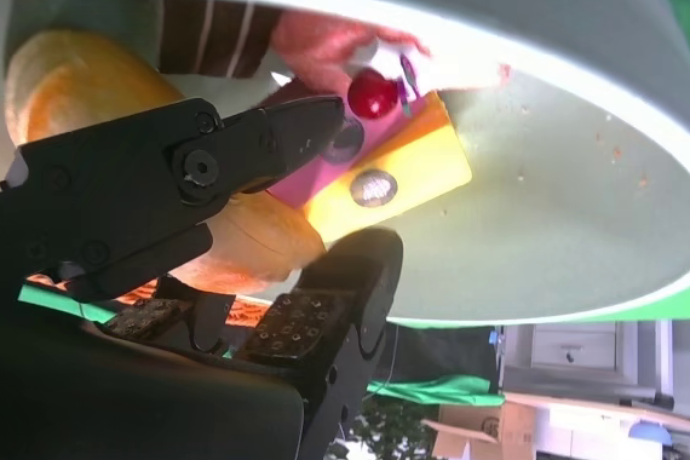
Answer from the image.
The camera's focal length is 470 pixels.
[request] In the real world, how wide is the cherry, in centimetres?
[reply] 1.3
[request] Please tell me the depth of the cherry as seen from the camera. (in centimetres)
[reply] 12.5
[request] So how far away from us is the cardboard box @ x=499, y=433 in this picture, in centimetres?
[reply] 208.7
